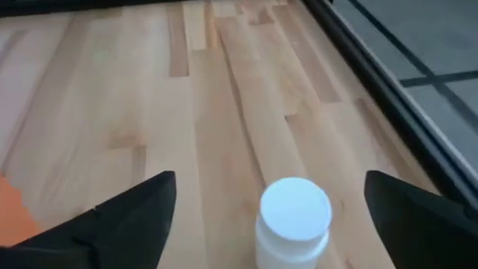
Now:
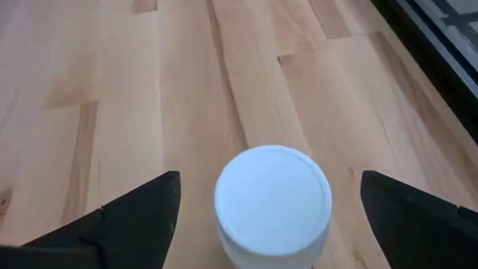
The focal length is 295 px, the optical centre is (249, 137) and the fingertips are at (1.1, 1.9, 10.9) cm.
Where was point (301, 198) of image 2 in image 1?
[313, 208]
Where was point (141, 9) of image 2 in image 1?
[176, 74]
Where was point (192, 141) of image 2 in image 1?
[221, 178]
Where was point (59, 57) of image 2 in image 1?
[112, 109]
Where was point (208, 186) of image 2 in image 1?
[235, 211]
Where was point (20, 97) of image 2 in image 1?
[83, 140]
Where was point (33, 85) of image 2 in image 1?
[93, 130]
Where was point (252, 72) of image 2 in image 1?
[266, 127]
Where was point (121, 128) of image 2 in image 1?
[166, 167]
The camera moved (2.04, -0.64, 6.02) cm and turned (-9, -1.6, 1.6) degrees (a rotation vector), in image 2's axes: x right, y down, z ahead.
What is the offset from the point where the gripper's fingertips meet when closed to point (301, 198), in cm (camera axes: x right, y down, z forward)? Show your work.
In image 1: (313, 208)
Lens distortion: small
Without the rotation = (313, 208) rotated by (9, 1.6, -1.6) degrees = (321, 159)
Shift in y = 159 − 198 = -39 px
Pixels from centre = 159 − 137 = 22 px
Depth = (focal length × move down − pixels from centre × move ahead) / shift = (295 × (-0.64) − 22 × 6.02) / (-39) = (-188.8 − 132.44) / (-39) = -321.24 / (-39) = 8.2 cm
Right of the camera = (x − centre x) × depth / focal length = (301 − 249) × 8.2 / 295 = 1.4 cm
Down from the camera = (y − centre y) × depth / focal length = (198 − 137) × 8.2 / 295 = 1.7 cm
From the fingertips = (right, down, depth) − fingertips = (1.4, 1.7, 8.2) − (1.1, 1.9, 10.9) = (0.3, -0.2, -2.7) cm
If I closed now, would that point be between the fingertips? maybe
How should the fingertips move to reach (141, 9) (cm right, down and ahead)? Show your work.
In image 1: (176, 74)
Lens distortion: small
Without the rotation = (176, 74) rotated by (9, 1.6, -1.6) degrees = (179, 26)
Shift in x = 179 − 141 = 38 px
Pixels from centre = 179 − 249 = -70 px
Depth = (focal length × move right − pixels from centre × move ahead) / shift = (295 × 2.04 − (-70) × 6.02) / 38 = (601.8 − (-421.4)) / 38 = 1023.2 / 38 = 26.9 cm
Right of the camera = (x − centre x) × depth / focal length = (141 − 249) × 26.9 / 295 = -9.8 cm
Down from the camera = (y − centre y) × depth / focal length = (9 − 137) × 26.9 / 295 = -11.7 cm
From the fingertips = (right, down, depth) − fingertips = (-9.8, -11.7, 26.9) − (1.1, 1.9, 10.9) = (-10.9, -13.6, 16.0) cm
If I closed now, would that point be between the fingertips? no
